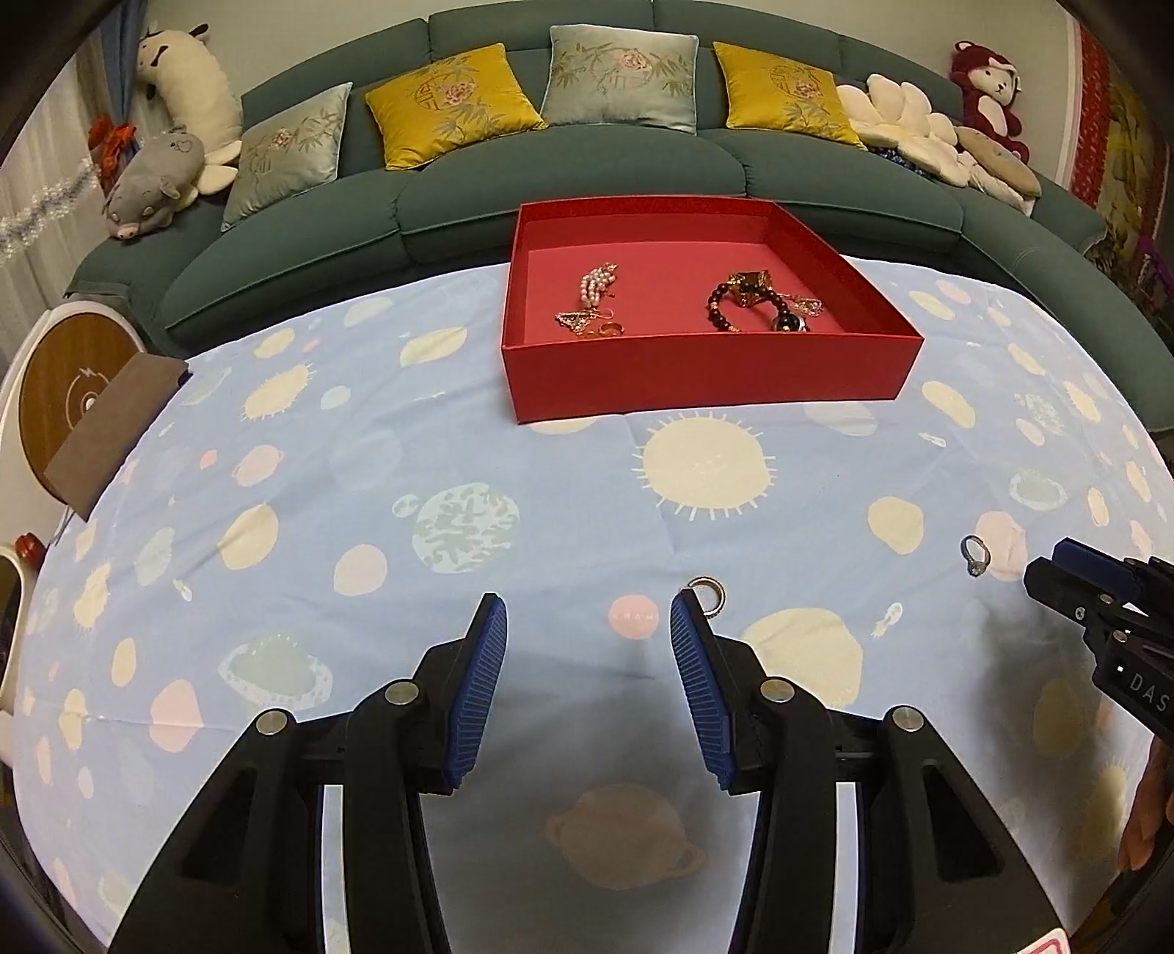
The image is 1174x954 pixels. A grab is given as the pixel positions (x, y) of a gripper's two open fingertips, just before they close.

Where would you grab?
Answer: [[575, 277], [632, 283]]

